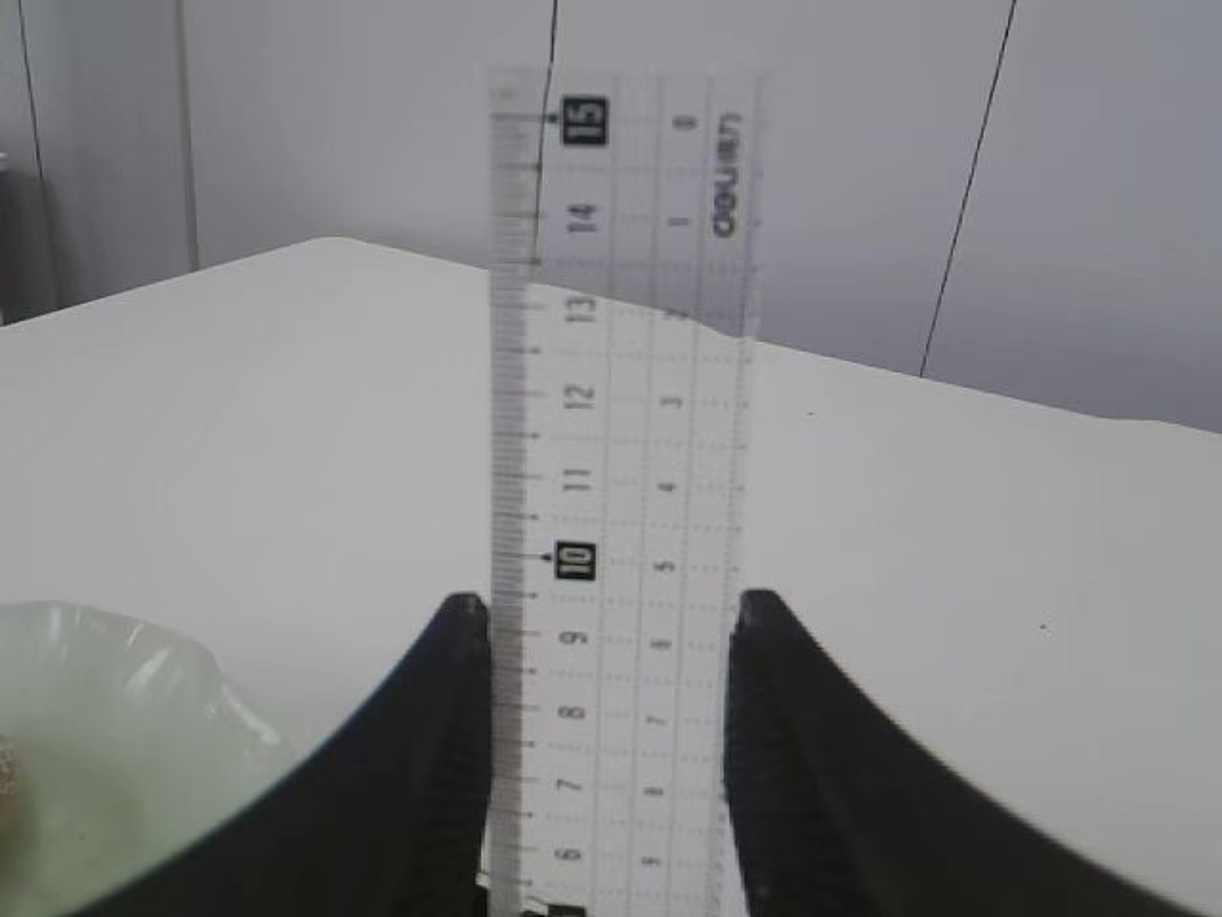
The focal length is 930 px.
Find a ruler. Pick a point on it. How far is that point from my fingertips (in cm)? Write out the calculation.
Where the fingertips would meet: pixel (605, 618), depth ≈ 12.1 cm
Ruler: pixel (623, 478), depth ≈ 10.7 cm
Ahead = object depth − fingertip depth = 10.7 − 12.1 = -1.4 cm
Right of the fingertips ≈ 0.2 cm
Down from the fingertips ≈ -1.9 cm
Total distance = √(ahead² + right² + down²) = √((-1.4)² + 0.2² + (-1.9)²) = 2.4 cm
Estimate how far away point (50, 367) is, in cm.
65.6
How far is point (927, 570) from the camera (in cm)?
51.6
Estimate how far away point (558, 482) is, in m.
0.107
